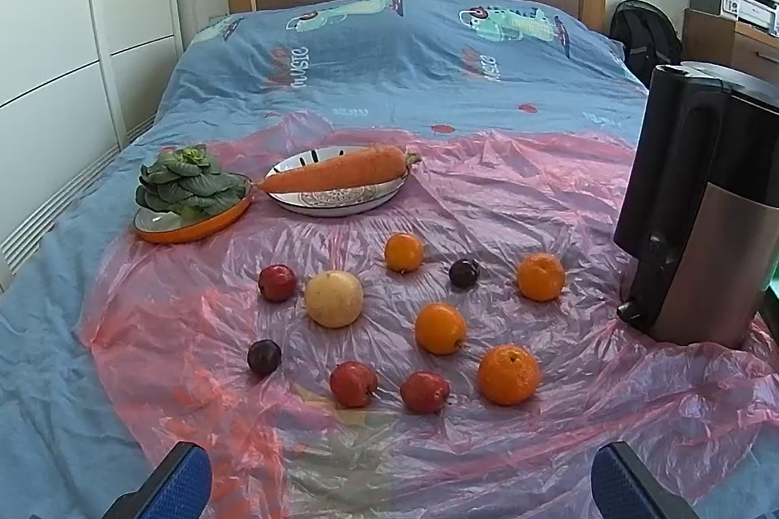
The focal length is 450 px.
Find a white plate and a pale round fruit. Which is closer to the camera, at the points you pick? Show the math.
White plate: pixel (332, 204), depth ≈ 53.4 cm
Pale round fruit: pixel (332, 295), depth ≈ 36.9 cm
Comparison: 36.9 < 53.4
Answer: pale round fruit
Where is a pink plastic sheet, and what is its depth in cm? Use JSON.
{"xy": [381, 506], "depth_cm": 25.6}
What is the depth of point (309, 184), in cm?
53.3
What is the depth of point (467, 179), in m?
0.568
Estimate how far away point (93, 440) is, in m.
0.290
